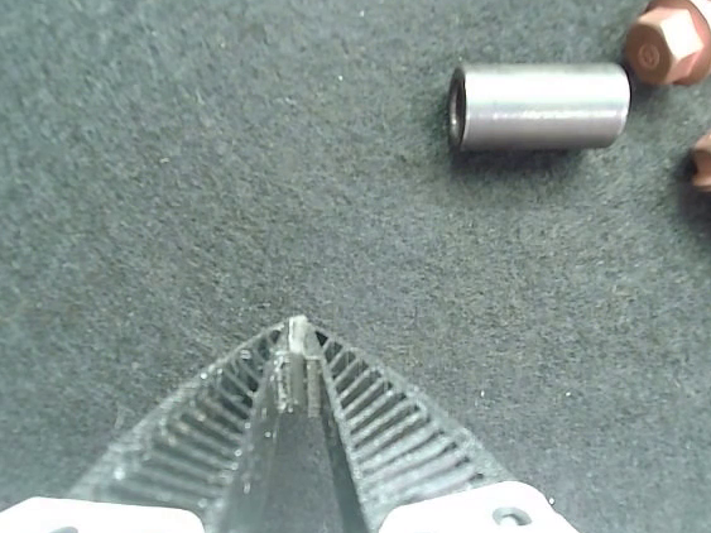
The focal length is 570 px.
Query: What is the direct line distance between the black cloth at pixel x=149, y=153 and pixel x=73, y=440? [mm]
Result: Roughly 63 mm.
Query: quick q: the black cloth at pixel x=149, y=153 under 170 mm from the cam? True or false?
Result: True.
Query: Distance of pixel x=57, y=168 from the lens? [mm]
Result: Roughly 118 mm.
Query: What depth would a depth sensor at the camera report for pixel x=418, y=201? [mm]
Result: Roughly 120 mm.
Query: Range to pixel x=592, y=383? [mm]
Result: Roughly 125 mm.
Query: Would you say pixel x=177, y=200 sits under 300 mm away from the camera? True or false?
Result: True.
